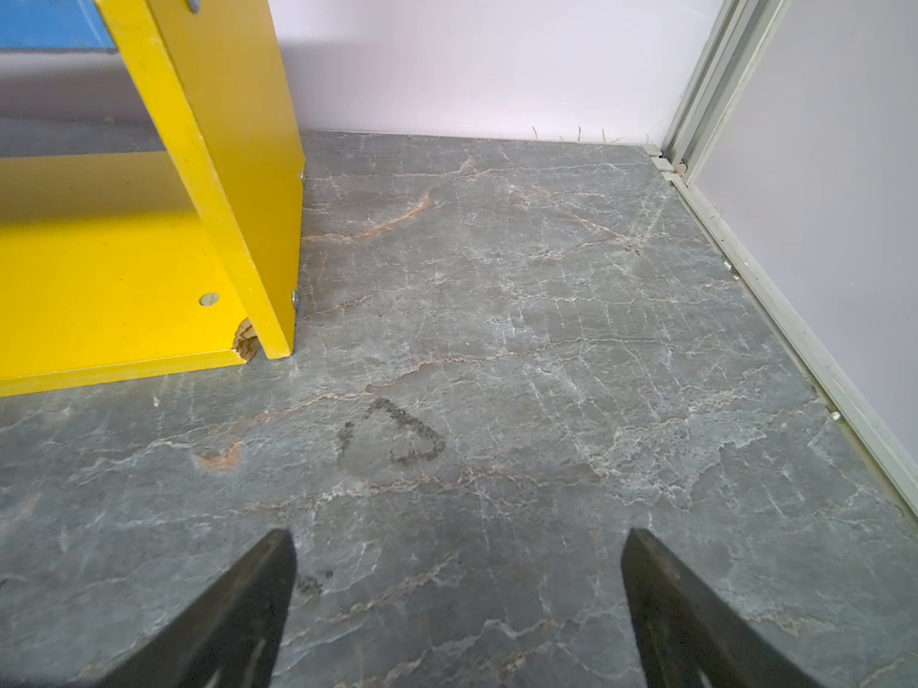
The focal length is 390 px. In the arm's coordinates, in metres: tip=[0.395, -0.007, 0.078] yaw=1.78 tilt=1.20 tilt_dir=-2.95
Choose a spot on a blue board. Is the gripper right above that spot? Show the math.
Blue board: pixel (13, 27)
Going straight down, the gripper lands at: (446, 603)
Offset right in the picture ~ -0.112 m
Offset up in the picture ~ 0.091 m
Picture right, in the arm's axes = (cos(yaw), sin(yaw)) = (cos(1.78), sin(1.78)) = (-0.208, 0.978)
Picture up, in the arm's axes = (-sin(yaw), cos(yaw)) = (-0.978, -0.208)
Move = offset right * picture right + offset up * picture up = -0.112 * (-0.208, 0.978) + 0.091 * (-0.978, -0.208) = (-0.066, -0.128) m
New position = tip + move = (0.395, -0.007) + (-0.066, -0.128) = (0.329, -0.135) m
Distance to move = sqrt((-0.066)**2 + (-0.128)**2) = 0.144 m
Lined up (within 0.02 m)? 0.144 >= 0.02, so no
